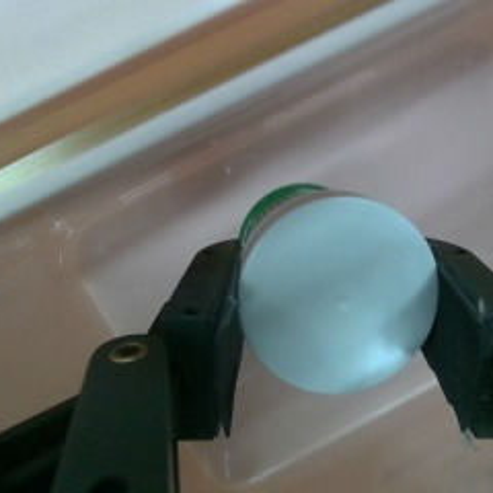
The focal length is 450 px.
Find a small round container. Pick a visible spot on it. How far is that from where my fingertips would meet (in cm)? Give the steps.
Where the fingertips would meet: at (325, 276), depth ≈ 11.4 cm
Small round container: at (337, 274), depth ≈ 8.7 cm
Forward = object depth − fingertip depth = 8.7 − 11.4 = -2.7 cm
Right of the fingertips ≈ 0.0 cm
Down from the fingertips ≈ -0.2 cm
Total distance = √(forward² + right² + down²) = √((-2.7)² + 0.0² + (-0.2)²) = 2.7 cm
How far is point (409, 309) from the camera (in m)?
0.089
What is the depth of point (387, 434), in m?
0.209
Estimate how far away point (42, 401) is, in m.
0.192
